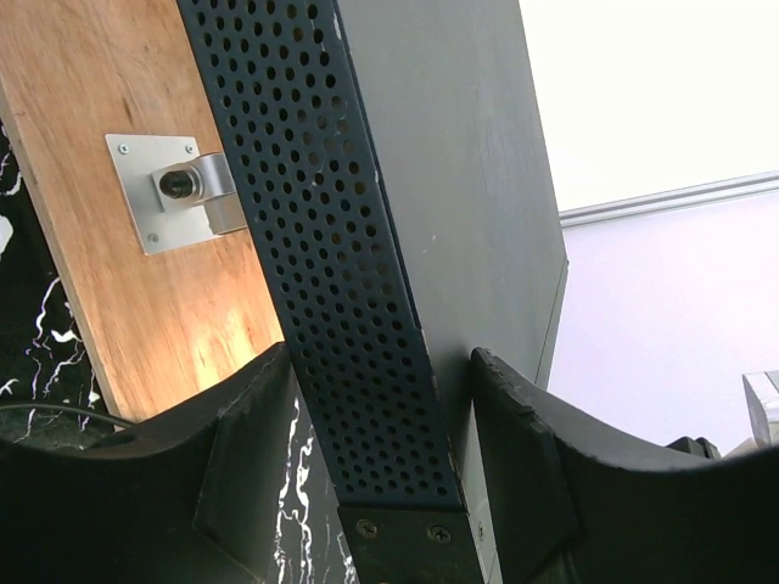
the wooden board at (x=172, y=321) lateral position vs fingertips	Left: 19 cm
Euclidean distance to the small metal plate at (x=163, y=230) from fingertips	34 cm
the metal bracket at (x=179, y=191) depth along approach from fingertips	23 cm
remaining stroke from the jaw tips to the wooden board at (x=172, y=321)	17 cm
